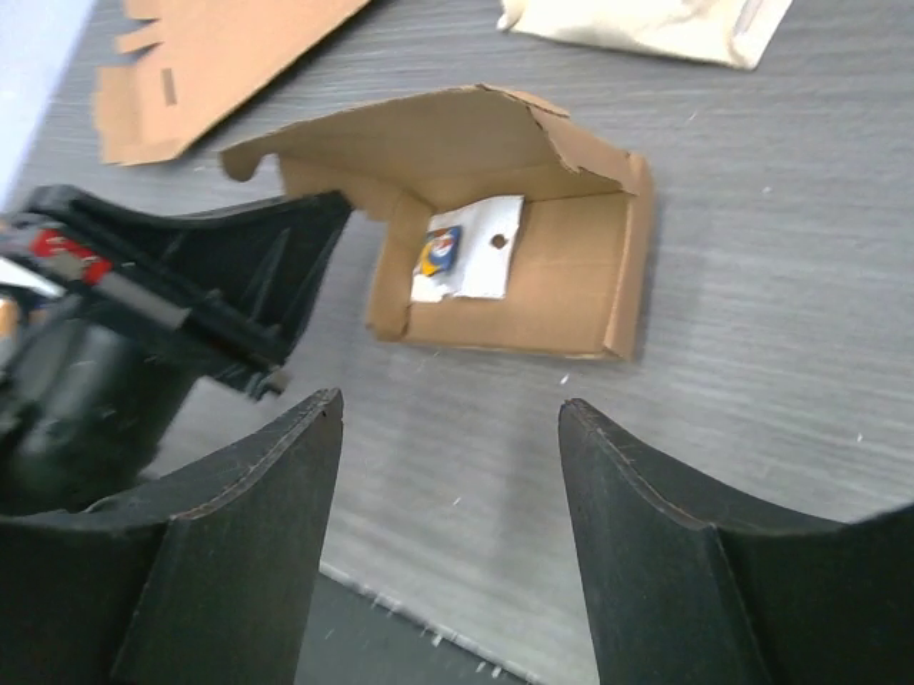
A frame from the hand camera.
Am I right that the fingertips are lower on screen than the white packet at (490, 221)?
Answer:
Yes
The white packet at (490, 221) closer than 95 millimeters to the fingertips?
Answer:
No
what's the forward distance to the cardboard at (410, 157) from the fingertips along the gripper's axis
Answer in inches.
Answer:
Approximately 4.9 inches
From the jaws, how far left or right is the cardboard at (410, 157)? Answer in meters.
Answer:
0.018 meters left
